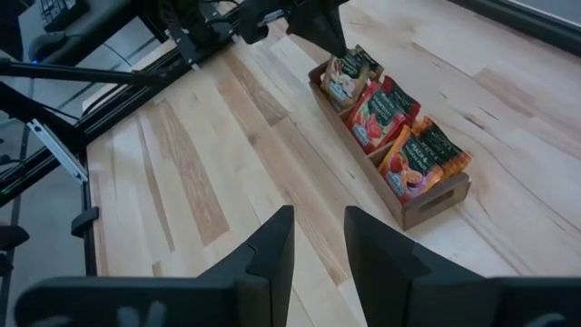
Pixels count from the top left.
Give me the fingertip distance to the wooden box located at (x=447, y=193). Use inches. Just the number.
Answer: 9.2
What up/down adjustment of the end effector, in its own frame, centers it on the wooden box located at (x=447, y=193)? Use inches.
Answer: 2.9 down
